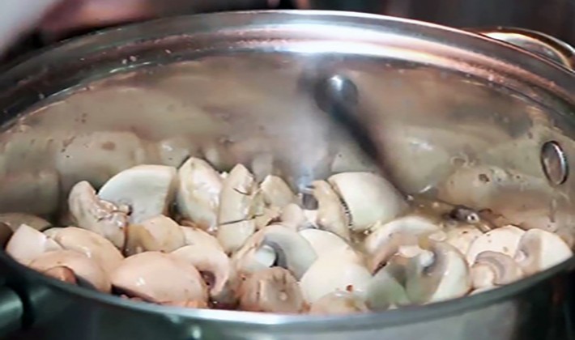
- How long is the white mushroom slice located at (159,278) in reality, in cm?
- ~3.5cm
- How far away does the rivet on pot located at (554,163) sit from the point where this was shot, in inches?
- ~25.3in
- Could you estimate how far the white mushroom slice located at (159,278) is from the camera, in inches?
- ~22.0in
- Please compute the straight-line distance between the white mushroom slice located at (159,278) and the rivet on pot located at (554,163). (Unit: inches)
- ~7.5in
